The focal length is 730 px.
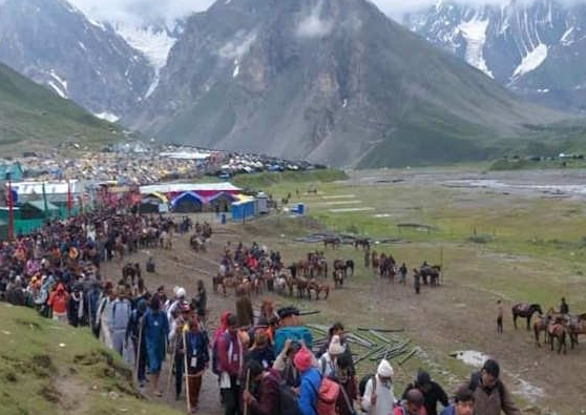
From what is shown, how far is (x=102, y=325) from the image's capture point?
60.9 feet

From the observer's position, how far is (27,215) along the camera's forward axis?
183 ft

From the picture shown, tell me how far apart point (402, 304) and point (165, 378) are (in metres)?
20.2

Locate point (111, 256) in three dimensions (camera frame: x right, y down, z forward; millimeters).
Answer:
(-10778, 2944, 43432)

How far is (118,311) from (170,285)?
20094mm

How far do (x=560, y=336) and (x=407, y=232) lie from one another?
1711 inches

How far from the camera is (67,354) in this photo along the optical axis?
49.8ft

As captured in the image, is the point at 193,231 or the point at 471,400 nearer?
the point at 471,400

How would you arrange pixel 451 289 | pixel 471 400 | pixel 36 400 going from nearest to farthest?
pixel 471 400 → pixel 36 400 → pixel 451 289

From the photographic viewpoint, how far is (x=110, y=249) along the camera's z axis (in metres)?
43.4

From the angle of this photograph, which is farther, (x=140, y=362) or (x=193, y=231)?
(x=193, y=231)

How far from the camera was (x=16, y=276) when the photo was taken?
26341mm

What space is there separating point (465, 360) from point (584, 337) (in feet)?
20.7

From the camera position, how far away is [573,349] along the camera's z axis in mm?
26863

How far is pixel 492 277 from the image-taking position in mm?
44063

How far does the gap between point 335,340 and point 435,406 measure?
2.08 metres

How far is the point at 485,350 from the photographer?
27.1 m

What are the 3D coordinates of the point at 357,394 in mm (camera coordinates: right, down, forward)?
(1110, 3211, 12458)

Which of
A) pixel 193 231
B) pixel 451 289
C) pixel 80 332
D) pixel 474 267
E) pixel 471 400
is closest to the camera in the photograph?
pixel 471 400

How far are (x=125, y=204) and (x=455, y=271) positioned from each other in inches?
1649

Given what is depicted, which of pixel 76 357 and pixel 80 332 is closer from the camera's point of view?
pixel 76 357

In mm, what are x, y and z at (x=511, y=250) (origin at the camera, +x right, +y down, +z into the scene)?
(16752, 3301, 55376)

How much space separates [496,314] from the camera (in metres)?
33.5
